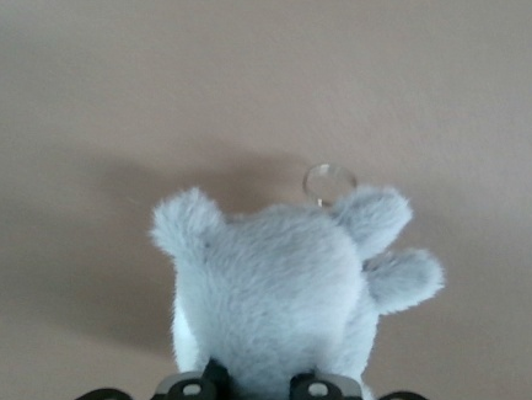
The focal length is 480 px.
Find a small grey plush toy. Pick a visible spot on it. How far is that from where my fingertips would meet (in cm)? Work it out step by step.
Where the fingertips would meet: pixel (266, 372), depth ≈ 16.4 cm
Small grey plush toy: pixel (285, 288), depth ≈ 12.9 cm
Forward = object depth - fingertip depth = 12.9 - 16.4 = -3.5 cm
Right of the fingertips ≈ 0.7 cm
Down from the fingertips ≈ -3.6 cm
Distance = √(forward² + right² + down²) = √((-3.5)² + 0.7² + (-3.6)²) = 5.1 cm
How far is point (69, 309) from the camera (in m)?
0.225
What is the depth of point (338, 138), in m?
0.236
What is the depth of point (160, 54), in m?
0.211
